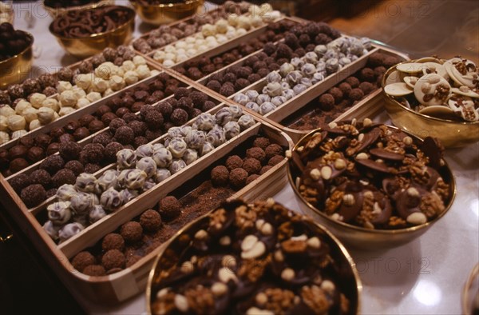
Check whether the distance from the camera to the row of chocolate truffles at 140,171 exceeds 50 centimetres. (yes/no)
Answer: Yes
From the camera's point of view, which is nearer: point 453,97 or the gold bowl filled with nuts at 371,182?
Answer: The gold bowl filled with nuts at 371,182
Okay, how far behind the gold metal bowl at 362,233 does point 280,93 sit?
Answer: Approx. 34.5 centimetres
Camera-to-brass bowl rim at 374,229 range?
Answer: Approx. 59.6 centimetres
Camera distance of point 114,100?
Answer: Approx. 93.7 centimetres
